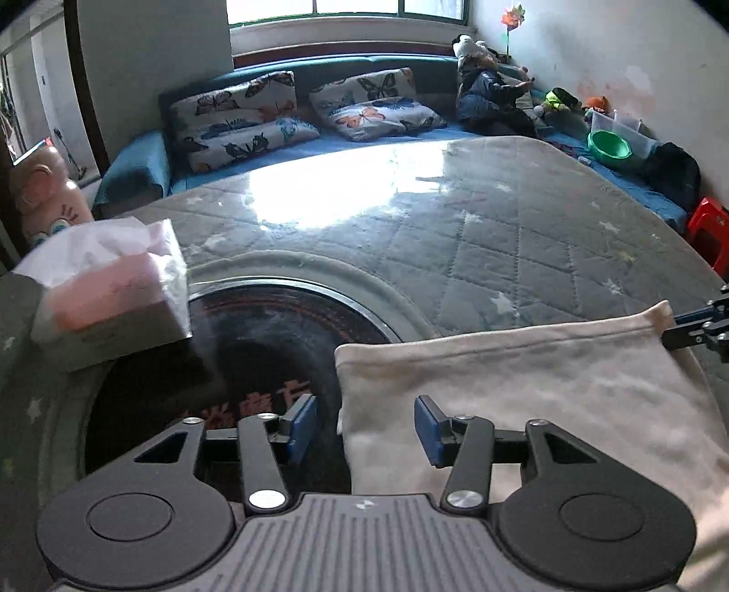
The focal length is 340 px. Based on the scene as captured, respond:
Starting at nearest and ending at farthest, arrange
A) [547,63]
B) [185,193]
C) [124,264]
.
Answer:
[124,264]
[185,193]
[547,63]

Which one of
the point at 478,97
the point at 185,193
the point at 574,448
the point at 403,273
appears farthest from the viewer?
the point at 478,97

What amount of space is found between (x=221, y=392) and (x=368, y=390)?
0.093 m

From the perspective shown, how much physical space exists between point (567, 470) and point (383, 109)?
5.753 ft

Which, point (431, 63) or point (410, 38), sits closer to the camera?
point (431, 63)

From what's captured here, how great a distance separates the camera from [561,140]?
151.7 centimetres

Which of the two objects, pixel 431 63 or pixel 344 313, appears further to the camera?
pixel 431 63

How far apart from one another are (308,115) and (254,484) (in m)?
1.796

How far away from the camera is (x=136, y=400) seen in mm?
189

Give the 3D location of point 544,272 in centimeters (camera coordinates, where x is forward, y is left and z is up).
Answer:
(26.8, -15.6, 4.3)

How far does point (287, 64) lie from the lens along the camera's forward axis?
1314mm

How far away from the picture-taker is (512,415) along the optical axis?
0.576 feet

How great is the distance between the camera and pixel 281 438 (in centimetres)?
10.0

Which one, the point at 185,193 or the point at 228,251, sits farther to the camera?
the point at 185,193

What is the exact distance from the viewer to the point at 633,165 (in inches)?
49.33

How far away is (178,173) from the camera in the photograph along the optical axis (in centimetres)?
119.9

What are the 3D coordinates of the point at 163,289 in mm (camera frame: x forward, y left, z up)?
(189, 131, 20)

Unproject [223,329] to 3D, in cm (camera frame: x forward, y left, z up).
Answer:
(23.1, 10.4, -0.6)

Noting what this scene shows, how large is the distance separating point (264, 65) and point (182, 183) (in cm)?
83.1

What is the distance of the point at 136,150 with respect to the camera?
0.961 m

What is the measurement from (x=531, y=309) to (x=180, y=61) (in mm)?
1886

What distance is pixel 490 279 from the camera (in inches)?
10.24

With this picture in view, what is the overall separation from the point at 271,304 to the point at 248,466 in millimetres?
185
